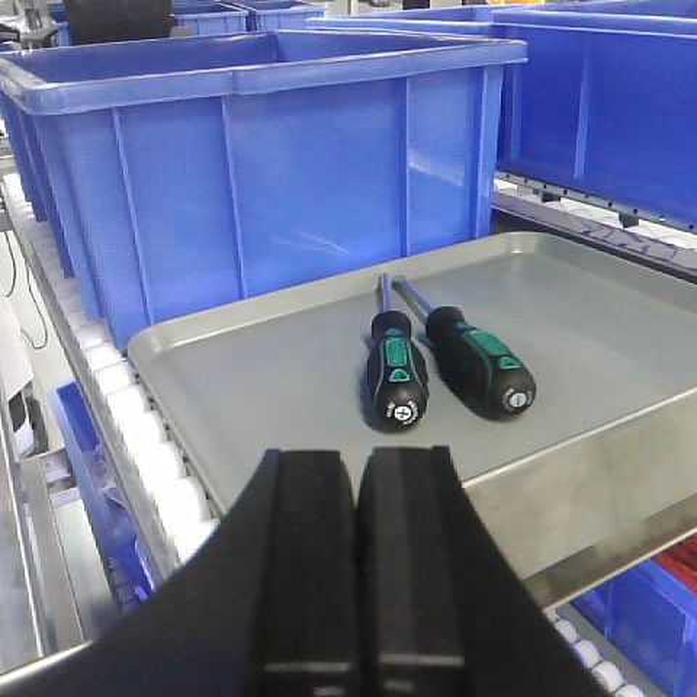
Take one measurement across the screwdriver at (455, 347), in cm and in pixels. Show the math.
Actual size ≈ 3.1 cm
Endpoints: (438, 365), (477, 326)
Size in the image = √((477 − 438)² + (365 − 326)²) = 55 px
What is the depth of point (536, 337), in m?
0.439
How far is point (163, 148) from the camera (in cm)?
43.5
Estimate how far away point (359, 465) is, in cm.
33.9
